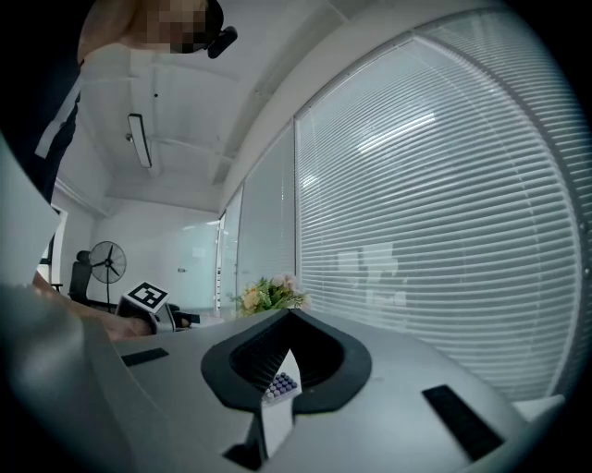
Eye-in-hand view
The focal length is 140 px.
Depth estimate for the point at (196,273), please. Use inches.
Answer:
about 92.2 inches
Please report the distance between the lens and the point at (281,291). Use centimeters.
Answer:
about 42.8 centimeters
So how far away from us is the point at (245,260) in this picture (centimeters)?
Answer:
about 131.8 centimeters
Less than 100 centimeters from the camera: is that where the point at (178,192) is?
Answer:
no
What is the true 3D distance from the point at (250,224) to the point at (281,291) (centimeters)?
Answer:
about 100.9 centimeters
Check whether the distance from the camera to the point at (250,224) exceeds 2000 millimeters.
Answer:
no
